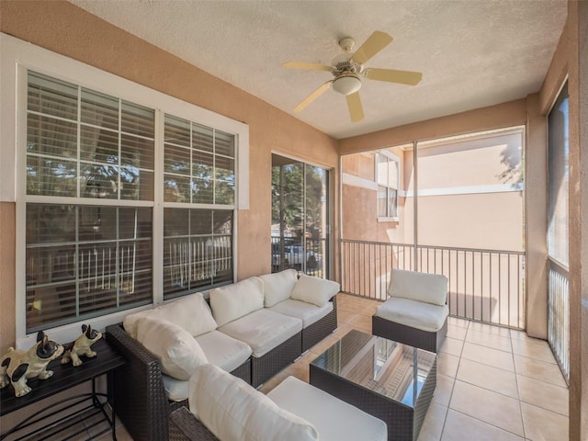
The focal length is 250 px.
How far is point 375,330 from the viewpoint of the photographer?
2926 mm

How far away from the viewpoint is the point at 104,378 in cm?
204

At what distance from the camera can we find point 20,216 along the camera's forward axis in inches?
66.4

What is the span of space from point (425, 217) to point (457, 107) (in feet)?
5.60

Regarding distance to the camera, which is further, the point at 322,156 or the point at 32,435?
the point at 322,156

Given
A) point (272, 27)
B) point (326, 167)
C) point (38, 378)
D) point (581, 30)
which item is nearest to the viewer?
point (581, 30)

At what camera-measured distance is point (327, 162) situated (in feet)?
15.5

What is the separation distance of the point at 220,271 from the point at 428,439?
2.36 metres

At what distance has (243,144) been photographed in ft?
10.4

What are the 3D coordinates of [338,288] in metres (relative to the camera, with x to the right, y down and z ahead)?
(0.57, 0.86, 3.20)

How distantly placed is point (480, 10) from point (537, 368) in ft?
10.6

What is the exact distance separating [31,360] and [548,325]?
15.8 ft

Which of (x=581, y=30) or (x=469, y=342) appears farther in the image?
(x=469, y=342)

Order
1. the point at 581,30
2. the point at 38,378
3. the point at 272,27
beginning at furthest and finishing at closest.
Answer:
the point at 272,27 → the point at 38,378 → the point at 581,30

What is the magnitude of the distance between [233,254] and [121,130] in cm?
169

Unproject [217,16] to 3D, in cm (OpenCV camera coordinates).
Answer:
(-60, -159, 197)

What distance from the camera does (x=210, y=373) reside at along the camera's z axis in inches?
43.6

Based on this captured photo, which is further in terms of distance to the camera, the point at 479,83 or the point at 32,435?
the point at 479,83

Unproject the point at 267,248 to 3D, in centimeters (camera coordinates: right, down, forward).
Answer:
(-37, 39, 355)

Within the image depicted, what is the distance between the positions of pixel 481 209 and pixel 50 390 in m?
5.16

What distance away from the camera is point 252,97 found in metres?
3.26

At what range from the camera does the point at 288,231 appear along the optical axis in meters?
4.17

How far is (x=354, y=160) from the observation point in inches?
202
